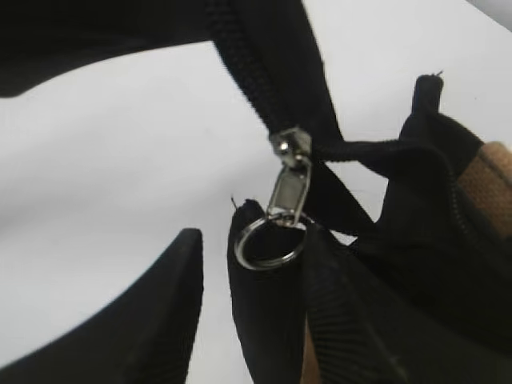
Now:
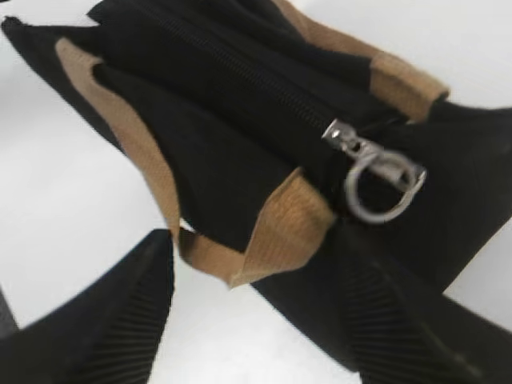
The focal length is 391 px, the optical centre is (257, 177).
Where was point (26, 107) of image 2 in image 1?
[106, 206]
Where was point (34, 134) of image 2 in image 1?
[108, 240]
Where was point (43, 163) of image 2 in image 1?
[108, 280]
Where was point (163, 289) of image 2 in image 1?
on the gripper
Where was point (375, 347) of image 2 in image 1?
on the gripper
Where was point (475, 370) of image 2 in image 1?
on the gripper
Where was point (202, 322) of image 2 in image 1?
out of view
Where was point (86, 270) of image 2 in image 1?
out of view
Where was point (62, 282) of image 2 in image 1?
out of view
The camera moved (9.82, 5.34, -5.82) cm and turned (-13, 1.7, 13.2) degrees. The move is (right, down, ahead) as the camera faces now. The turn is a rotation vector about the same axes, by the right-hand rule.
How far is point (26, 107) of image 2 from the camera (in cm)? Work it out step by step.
In image 1: (106, 206)
Lens distortion: small
With the camera's turn undone = (106, 206) rotated by (13, -1.7, -13.2) degrees = (93, 153)
Shift in x = 93 − 26 = 67 px
Pixels from centre = 93 − 257 = -164 px
Depth = (focal length × move right − pixels from centre × move ahead) / shift = (391 × 9.82 − (-164) × (-5.82)) / 67 = (3839.62 − 954.48) / 67 = 2885.14 / 67 = 43.1 cm
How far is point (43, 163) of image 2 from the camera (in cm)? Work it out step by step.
In image 1: (108, 280)
Lens distortion: small
With the camera's turn undone = (108, 280) rotated by (13, -1.7, -13.2) degrees = (118, 222)
Shift in x = 118 − 43 = 75 px
Pixels from centre = 118 − 257 = -139 px
Depth = (focal length × move right − pixels from centre × move ahead) / shift = (391 × 9.82 − (-139) × (-5.82)) / 75 = (3839.62 − 808.98) / 75 = 3030.64 / 75 = 40.4 cm
